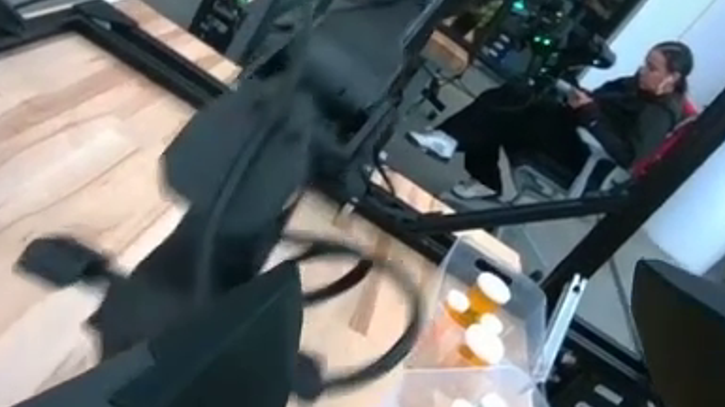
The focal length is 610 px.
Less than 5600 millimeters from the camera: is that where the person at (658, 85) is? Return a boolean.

true

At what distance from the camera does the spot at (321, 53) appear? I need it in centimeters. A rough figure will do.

about 36 centimeters

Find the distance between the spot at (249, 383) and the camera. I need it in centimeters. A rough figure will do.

about 8 centimeters

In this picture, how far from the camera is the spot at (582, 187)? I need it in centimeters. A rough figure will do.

about 257 centimeters

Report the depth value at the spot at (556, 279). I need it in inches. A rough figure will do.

about 33 inches

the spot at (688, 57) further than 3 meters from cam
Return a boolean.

false

